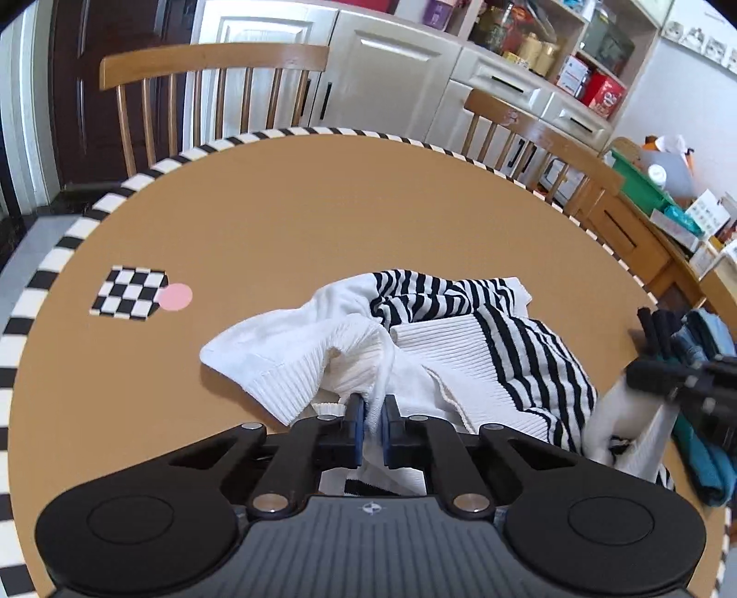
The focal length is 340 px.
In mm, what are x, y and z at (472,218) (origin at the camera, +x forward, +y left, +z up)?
(418, -127, 128)

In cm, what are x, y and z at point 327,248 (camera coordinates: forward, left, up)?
(29.2, 3.9, 6.0)

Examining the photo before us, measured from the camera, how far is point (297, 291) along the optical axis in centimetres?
24.9

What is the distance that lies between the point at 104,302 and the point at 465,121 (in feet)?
4.128

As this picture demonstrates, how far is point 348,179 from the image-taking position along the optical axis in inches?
15.29

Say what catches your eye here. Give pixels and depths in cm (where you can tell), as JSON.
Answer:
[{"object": "checkered marker", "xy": [131, 294], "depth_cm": 20.0}, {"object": "striped sweater", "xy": [461, 340]}]

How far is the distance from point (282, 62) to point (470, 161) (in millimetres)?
423

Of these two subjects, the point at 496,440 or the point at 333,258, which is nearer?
the point at 496,440

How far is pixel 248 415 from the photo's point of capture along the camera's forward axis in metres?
0.174

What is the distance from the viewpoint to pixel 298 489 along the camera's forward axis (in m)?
0.064

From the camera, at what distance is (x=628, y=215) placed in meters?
0.803

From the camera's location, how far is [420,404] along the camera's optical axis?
0.175 meters

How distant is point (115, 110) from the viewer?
1.037 m

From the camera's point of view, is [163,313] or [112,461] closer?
[112,461]

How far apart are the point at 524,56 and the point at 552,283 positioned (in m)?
1.163

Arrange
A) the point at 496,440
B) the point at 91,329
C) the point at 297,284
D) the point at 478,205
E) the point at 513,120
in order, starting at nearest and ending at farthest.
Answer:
the point at 496,440 → the point at 91,329 → the point at 297,284 → the point at 478,205 → the point at 513,120

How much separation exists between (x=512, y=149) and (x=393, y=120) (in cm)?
50.4

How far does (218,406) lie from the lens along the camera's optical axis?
17.4 cm
